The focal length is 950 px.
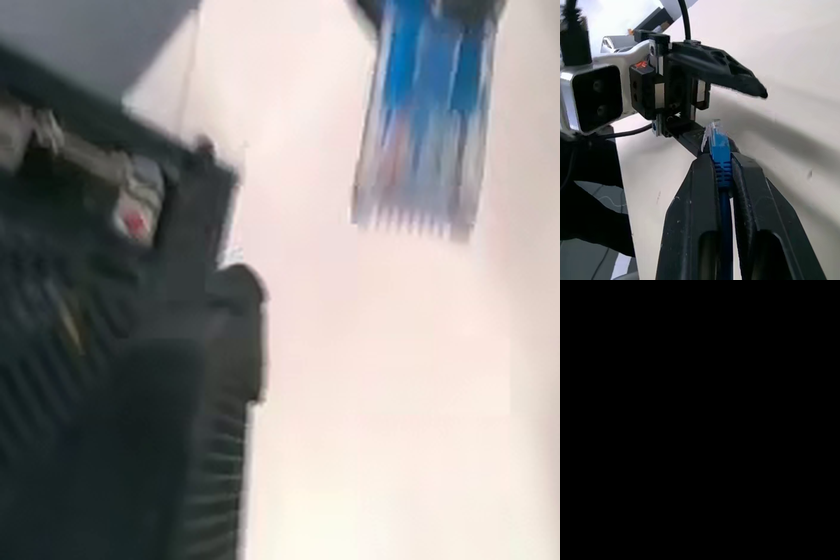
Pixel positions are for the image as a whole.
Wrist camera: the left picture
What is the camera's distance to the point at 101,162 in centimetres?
37.1

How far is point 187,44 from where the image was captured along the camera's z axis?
58.8 centimetres

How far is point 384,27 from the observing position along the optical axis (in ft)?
0.285

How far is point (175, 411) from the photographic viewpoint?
0.249 ft

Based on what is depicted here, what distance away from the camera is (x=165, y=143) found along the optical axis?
1.293 ft

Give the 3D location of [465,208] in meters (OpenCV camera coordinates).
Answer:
(0.016, -0.006, 0.079)

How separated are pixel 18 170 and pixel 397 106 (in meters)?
0.285

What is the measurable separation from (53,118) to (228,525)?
1.024ft

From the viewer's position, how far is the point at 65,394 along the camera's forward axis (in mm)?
318

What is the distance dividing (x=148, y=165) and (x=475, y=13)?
0.307 m

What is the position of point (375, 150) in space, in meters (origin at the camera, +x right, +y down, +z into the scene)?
(0.009, -0.011, 0.083)

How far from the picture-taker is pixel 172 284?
365mm

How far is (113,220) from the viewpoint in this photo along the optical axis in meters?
0.362
